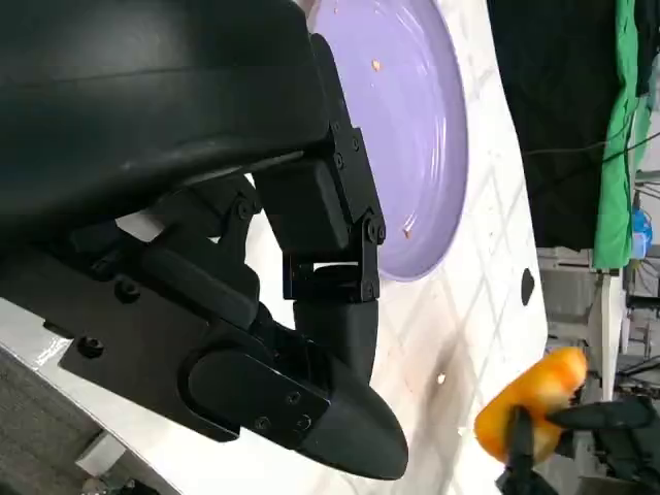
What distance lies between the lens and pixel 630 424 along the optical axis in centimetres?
29.1

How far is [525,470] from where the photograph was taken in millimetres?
303

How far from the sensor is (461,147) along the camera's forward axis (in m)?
0.36

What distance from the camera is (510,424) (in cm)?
32.8

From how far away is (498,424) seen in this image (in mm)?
335

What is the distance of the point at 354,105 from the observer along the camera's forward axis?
259 millimetres
